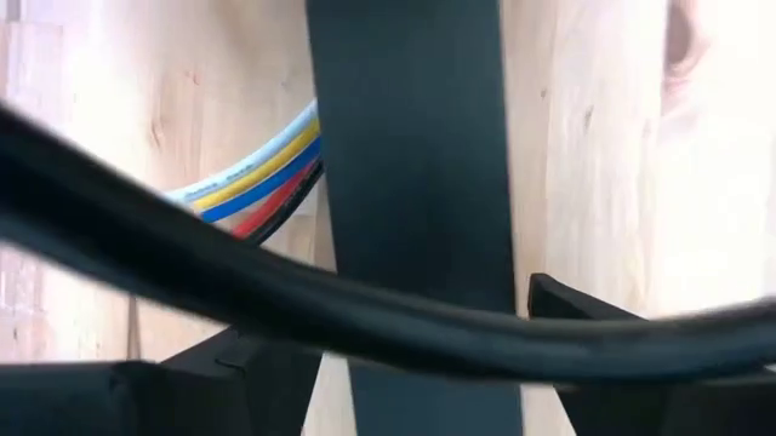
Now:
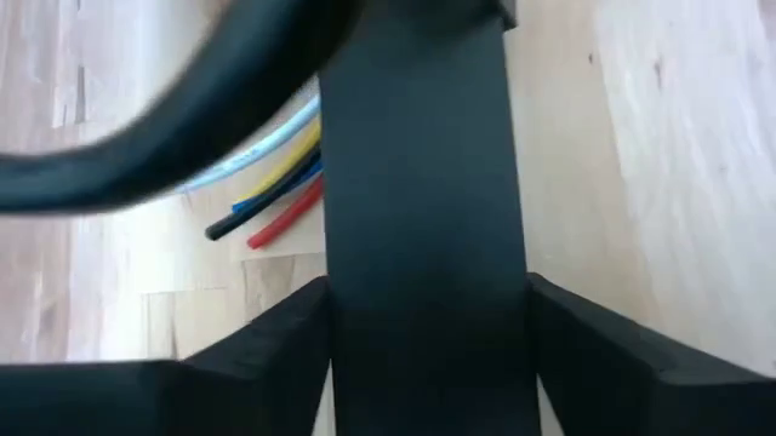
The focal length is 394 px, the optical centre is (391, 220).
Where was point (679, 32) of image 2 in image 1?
[608, 90]
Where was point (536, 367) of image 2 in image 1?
on the gripper
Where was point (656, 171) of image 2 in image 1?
[568, 193]
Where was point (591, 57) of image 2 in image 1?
[543, 93]
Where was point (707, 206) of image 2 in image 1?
[593, 225]
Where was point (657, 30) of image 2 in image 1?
[595, 85]
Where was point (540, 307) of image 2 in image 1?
on the gripper
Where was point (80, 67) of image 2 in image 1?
out of view
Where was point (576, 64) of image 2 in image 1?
[533, 96]
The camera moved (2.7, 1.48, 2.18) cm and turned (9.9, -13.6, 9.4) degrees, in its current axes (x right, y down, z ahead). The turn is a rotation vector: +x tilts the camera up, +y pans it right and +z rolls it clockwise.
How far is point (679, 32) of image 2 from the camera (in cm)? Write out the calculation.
Match in image 1: (608, 90)
Lens distortion: small
Corrected for the turn = (608, 90) rotated by (-9.9, 13.6, -9.4) degrees = (710, 102)
Disparity in y = 102 - 32 = 70 px
Pixels from centre = 102 - 220 = -118 px
Depth = (focal length × move down - pixels from centre × move ahead) / disparity = (394 × 1.48 - (-118) × 2.18) / 70 = (583.12 - (-257.24)) / 70 = 840.36 / 70 = 12.0 cm
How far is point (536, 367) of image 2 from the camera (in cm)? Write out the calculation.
Match in image 1: it moves with the camera, so can't triangulate
Estimated depth ≈ 9.4 cm
